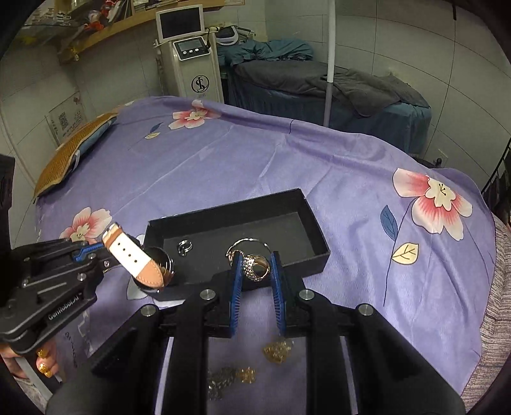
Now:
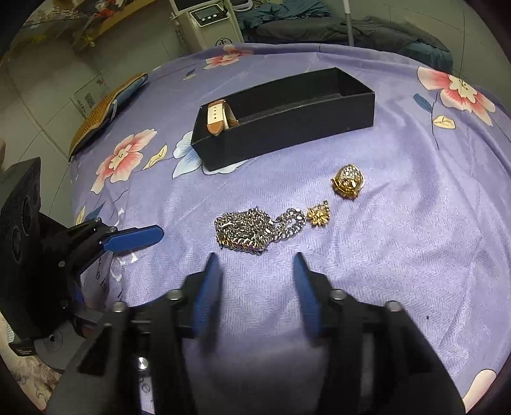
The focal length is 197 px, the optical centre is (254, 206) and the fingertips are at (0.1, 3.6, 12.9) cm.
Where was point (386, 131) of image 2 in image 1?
[335, 280]
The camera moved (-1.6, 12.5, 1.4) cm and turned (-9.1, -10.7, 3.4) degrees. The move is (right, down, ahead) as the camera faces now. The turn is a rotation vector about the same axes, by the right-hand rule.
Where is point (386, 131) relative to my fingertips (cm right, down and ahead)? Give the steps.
Same point in image 1: (335, 280)
Lens distortion: too large to triangulate
Estimated depth ≈ 16.3 cm
Right of the camera ≈ 14.0 cm
Down from the camera ≈ -8.0 cm
Offset = (right, down, depth) - fingertips = (14.0, -8.0, 16.3) - (0.1, 3.6, 12.9) = (13.9, -11.6, 3.4) cm
Between the fingers? no
